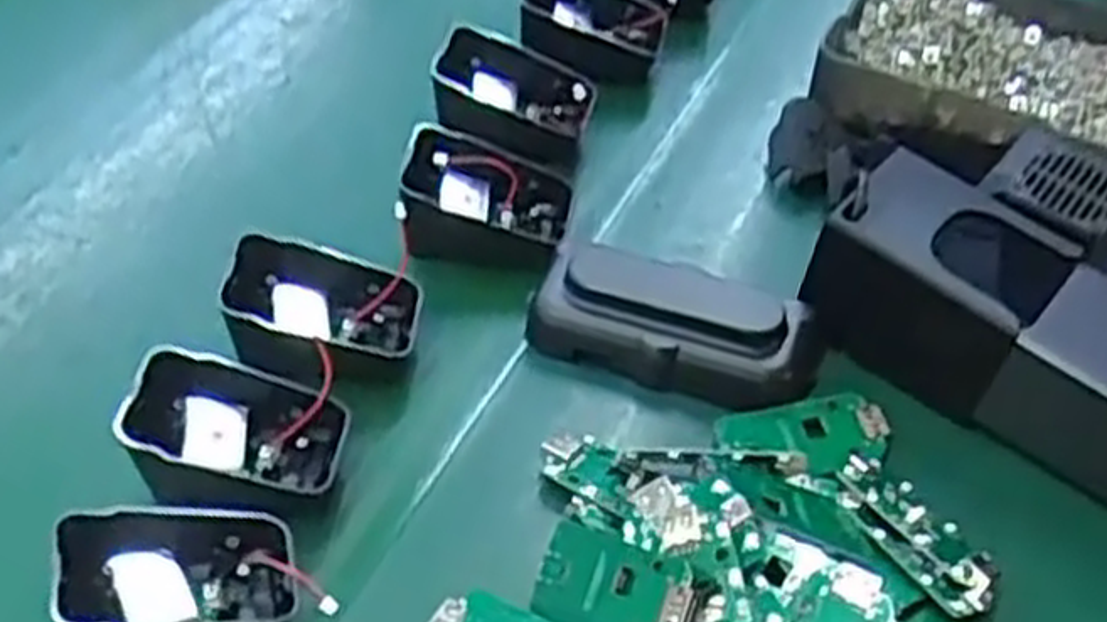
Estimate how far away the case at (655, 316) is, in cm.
47.3
